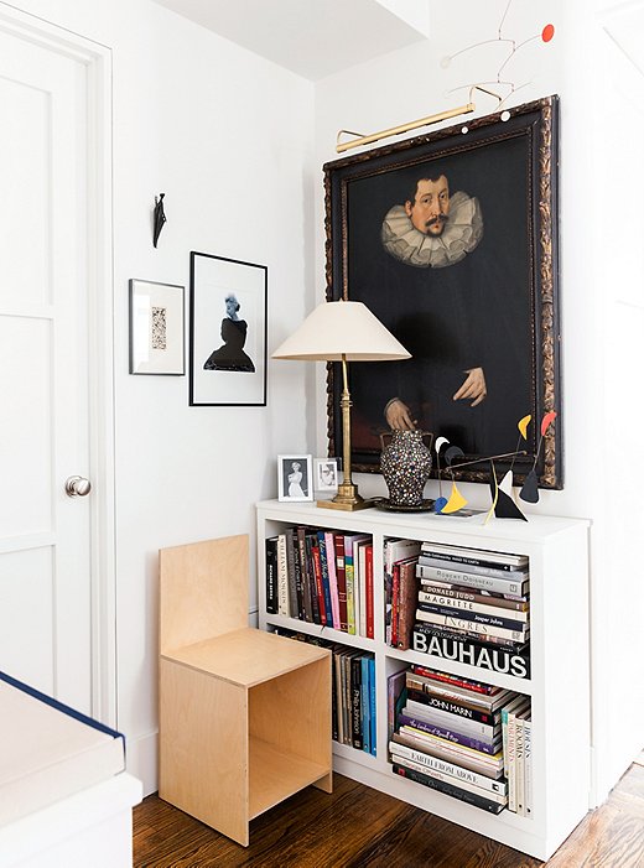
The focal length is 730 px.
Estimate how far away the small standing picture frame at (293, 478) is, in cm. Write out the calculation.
Edge pixels: (295, 455), (295, 501)
Physical size: about 16.4 cm
Size in pixels = 501 - 455 = 46 px
Distance from the camera = focal length * physical size / size in pixels = 730 * 16.4 / 46 = 260.3 cm
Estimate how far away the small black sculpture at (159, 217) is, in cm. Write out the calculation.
Edge pixels: (158, 194), (157, 248)
Physical size: about 16.3 cm
Size in pixels = sqrt((158 - 157)^2 + (248 - 194)^2) = 54 px
Distance from the camera = focal length * physical size / size in pixels = 730 * 16.3 / 54 = 220.4 cm
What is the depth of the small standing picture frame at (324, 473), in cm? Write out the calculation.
Edge pixels: (326, 458), (326, 492)
Physical size: about 12.0 cm
Size in pixels = 492 - 458 = 34 px
Distance from the camera = focal length * physical size / size in pixels = 730 * 12.0 / 34 = 257.6 cm
